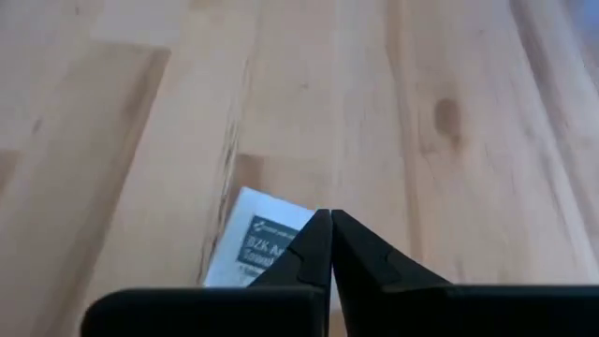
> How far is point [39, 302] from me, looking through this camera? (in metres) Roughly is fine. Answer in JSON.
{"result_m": 0.11}
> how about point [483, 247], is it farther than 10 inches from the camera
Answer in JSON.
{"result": false}
